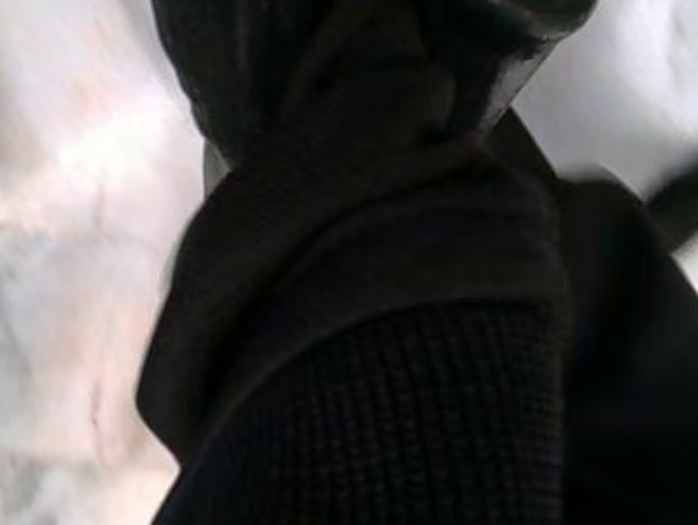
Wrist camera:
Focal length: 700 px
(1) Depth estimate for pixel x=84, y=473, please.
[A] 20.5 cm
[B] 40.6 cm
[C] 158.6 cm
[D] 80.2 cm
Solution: [D] 80.2 cm
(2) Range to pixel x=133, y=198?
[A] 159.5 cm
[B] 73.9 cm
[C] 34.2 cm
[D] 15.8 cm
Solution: [B] 73.9 cm
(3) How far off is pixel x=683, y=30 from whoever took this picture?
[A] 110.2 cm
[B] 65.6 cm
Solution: [B] 65.6 cm
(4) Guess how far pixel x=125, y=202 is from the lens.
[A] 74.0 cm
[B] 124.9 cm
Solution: [A] 74.0 cm
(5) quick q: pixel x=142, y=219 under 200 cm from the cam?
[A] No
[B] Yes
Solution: [B] Yes
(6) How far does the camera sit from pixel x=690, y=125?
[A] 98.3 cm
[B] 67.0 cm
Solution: [B] 67.0 cm
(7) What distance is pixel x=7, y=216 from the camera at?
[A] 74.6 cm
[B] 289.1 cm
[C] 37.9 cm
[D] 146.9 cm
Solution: [A] 74.6 cm
